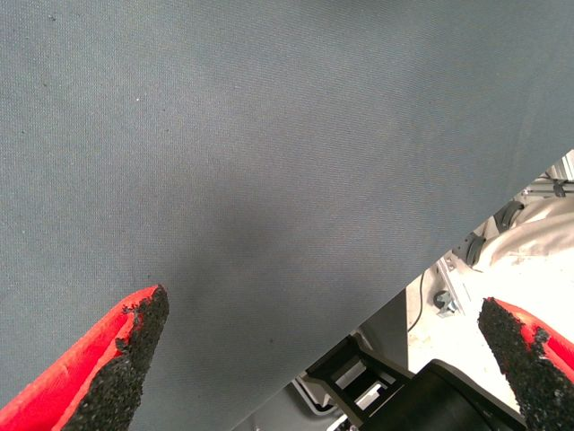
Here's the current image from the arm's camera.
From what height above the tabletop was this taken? The camera is at 170 mm.
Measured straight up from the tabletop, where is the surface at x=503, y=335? It's 109 mm up.
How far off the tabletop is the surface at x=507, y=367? It's 111 mm up.
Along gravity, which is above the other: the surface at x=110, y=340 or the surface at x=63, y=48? The surface at x=110, y=340 is higher.
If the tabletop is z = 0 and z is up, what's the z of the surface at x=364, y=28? Its height is 0 mm.
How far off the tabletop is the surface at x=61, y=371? It's 97 mm up.
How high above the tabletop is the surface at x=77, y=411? It's 104 mm up.
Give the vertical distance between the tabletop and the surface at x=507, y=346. Its height is 111 mm.
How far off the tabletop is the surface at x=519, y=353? Its height is 115 mm.
